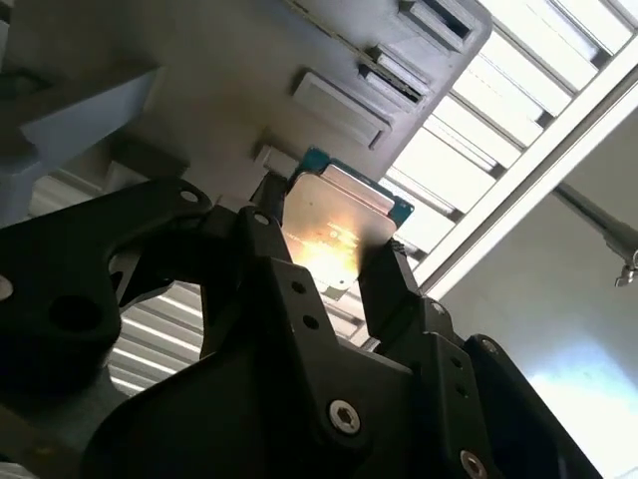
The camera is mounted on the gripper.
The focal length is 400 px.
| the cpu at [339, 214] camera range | 13.6 cm |
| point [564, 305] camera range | 145.9 cm |
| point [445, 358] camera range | 9.0 cm |
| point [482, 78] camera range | 22.9 cm |
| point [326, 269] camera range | 14.9 cm |
